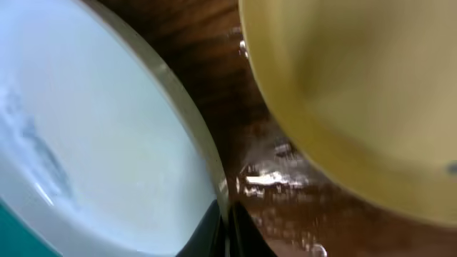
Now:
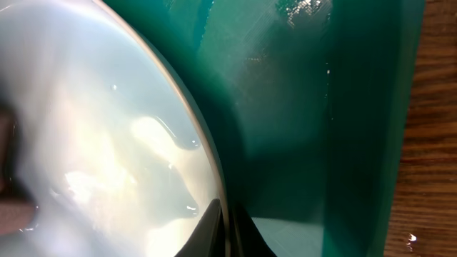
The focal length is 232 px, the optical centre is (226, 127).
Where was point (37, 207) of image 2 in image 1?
out of view
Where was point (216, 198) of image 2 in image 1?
on the gripper
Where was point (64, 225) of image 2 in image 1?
out of view
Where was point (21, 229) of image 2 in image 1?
out of view
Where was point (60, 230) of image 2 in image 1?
out of view
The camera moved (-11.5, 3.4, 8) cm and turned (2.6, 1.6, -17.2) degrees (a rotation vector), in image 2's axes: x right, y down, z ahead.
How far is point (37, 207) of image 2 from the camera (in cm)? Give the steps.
Match in image 1: out of view, so can't triangulate
Estimated depth ≈ 14.7 cm
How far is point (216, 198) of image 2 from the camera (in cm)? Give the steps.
Match in image 1: it moves with the camera, so can't triangulate
Estimated depth ≈ 9.6 cm
